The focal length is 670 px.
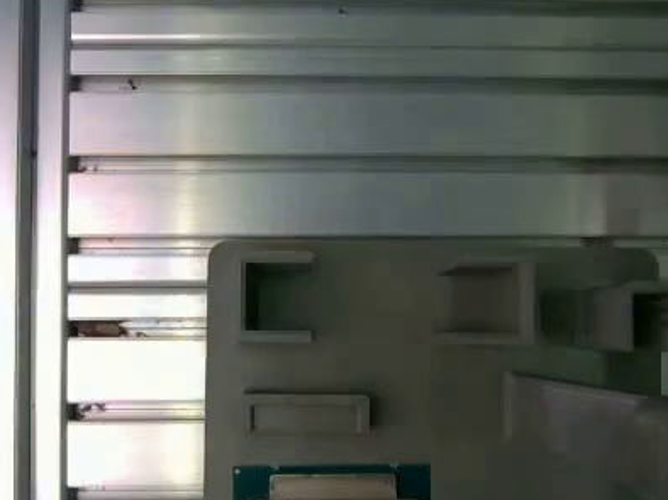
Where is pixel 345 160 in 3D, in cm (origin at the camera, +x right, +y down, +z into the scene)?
(0.5, -4.4, 33.4)

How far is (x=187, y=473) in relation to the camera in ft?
1.012

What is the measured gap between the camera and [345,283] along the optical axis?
319mm

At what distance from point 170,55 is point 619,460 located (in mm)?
264

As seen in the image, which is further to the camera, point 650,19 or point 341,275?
point 650,19

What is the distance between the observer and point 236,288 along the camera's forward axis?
0.276 metres

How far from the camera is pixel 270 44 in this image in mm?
337

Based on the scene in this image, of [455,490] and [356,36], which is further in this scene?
[356,36]

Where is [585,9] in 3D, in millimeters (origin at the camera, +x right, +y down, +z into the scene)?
(126, -120, 352)

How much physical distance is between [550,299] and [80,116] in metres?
0.244

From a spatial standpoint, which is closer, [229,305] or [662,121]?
[229,305]

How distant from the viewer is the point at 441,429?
31.5 centimetres

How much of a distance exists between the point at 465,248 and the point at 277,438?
0.419 feet

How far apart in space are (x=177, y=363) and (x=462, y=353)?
136 millimetres

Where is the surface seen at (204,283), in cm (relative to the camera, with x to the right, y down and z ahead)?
(-6.3, 1.7, 32.0)

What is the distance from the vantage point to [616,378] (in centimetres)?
32.6

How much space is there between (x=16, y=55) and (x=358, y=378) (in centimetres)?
22.7

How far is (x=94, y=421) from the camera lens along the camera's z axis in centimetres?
30.9

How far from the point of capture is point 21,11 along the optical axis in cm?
32.4

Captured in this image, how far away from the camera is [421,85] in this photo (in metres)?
0.341

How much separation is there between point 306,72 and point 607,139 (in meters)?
0.153
